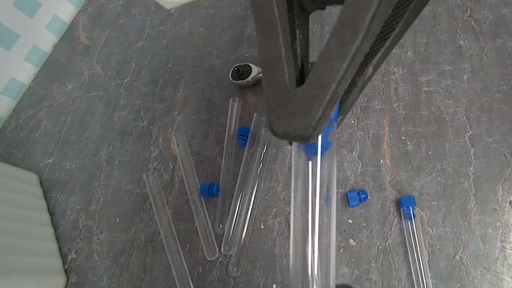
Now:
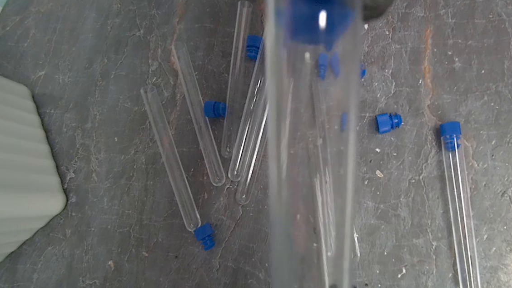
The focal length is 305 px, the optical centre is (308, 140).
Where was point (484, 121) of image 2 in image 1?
[434, 193]
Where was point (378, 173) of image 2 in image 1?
[351, 241]
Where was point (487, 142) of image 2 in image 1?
[438, 211]
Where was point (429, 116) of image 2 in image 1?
[391, 190]
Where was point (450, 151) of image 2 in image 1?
[409, 220]
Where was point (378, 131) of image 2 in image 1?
[349, 204]
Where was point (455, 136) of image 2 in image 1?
[411, 207]
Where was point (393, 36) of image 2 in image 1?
[357, 125]
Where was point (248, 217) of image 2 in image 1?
out of view
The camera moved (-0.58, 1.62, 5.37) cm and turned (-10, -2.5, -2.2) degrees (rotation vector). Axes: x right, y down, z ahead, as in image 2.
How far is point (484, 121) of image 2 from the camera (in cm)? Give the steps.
Same point in image 1: (434, 193)
Lens distortion: small
Corrected for the turn = (434, 193) rotated by (10, 2.5, 2.2) degrees = (447, 145)
Disparity in x = 447 − 484 = -37 px
Pixels from centre = 447 − 308 = 139 px
Depth = (focal length × move right − pixels from centre × move ahead) / disparity = (305 × (-0.58) − 139 × 5.37) / (-37) = (-176.9 − 746.43) / (-37) = -923.33 / (-37) = 25.0 cm
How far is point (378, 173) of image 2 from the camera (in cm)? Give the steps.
Same point in image 1: (351, 241)
Lens distortion: small, but non-square pixels can throw off triangulation
Depth ≈ 25.9 cm
